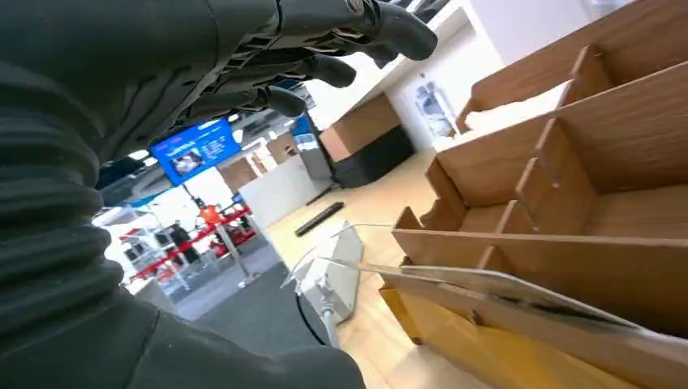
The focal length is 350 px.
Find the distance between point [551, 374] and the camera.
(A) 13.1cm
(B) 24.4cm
(A) 13.1cm
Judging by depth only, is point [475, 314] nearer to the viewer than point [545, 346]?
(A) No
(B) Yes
(A) No
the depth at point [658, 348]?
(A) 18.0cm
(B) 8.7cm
(B) 8.7cm
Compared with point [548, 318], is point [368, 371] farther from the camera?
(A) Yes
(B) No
(A) Yes
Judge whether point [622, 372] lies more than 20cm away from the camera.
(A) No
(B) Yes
(A) No
